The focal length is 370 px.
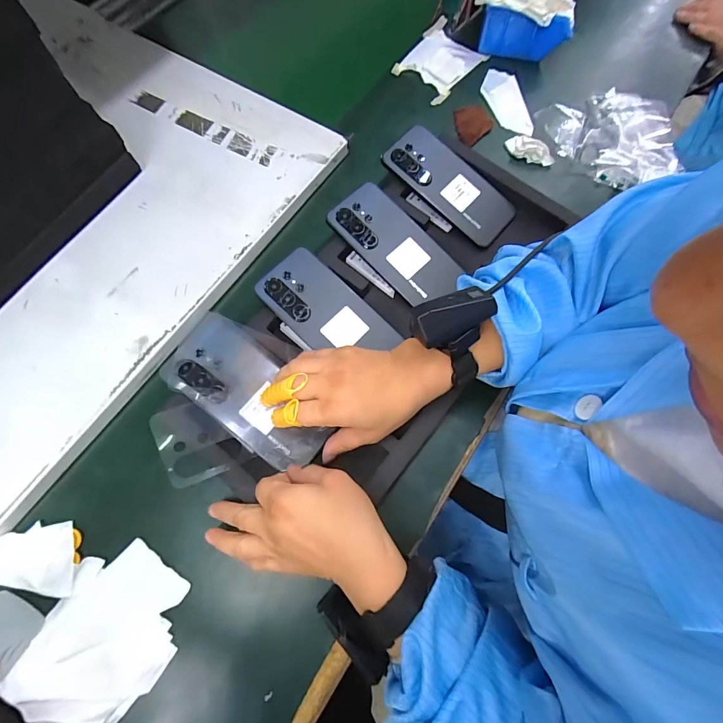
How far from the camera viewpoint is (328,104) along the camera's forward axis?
1479 mm

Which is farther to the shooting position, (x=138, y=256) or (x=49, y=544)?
(x=138, y=256)

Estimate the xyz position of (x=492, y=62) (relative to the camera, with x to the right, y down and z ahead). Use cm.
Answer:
(20.9, -47.3, 57.8)

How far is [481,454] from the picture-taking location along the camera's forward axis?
0.416 meters

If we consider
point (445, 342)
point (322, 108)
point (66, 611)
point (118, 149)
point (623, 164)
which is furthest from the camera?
point (322, 108)

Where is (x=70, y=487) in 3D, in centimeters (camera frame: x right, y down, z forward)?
(-28.2, 12.3, 37.4)

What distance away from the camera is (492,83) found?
570mm

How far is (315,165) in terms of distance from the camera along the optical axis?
482 mm

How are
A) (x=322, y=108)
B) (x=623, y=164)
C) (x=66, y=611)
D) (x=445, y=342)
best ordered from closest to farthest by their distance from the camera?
(x=445, y=342), (x=66, y=611), (x=623, y=164), (x=322, y=108)

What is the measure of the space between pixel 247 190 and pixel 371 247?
181 millimetres

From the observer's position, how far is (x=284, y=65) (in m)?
1.200

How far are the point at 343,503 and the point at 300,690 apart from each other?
13.62 inches

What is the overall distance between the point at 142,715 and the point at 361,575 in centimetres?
29.6

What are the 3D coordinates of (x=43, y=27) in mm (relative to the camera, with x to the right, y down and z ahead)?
(-459, -484, 546)

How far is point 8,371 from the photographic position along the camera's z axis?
16.14 inches

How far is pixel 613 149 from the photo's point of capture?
518mm

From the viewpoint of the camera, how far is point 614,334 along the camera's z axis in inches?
10.49

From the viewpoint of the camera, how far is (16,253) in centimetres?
40.9

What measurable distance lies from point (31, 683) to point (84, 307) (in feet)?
1.139

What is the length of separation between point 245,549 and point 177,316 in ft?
0.833

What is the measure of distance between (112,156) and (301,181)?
0.217 m

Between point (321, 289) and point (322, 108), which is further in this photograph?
point (322, 108)
